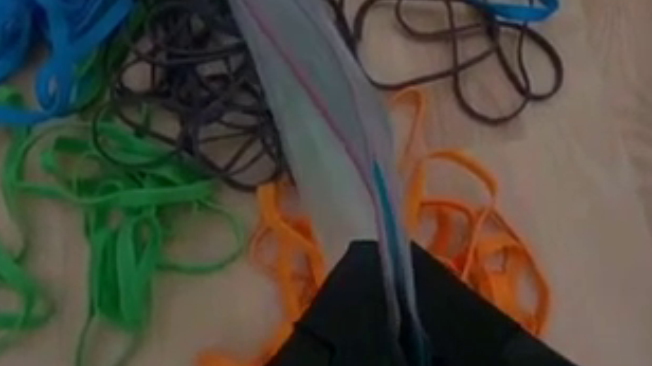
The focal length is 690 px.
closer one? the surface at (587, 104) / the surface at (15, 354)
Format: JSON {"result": "surface at (15, 354)"}
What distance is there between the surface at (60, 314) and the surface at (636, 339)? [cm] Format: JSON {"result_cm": 22.1}
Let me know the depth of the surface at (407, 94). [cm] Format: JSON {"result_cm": 29.0}
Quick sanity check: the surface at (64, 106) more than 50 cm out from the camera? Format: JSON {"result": false}
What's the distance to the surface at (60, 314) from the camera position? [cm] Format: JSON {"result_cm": 25.7}
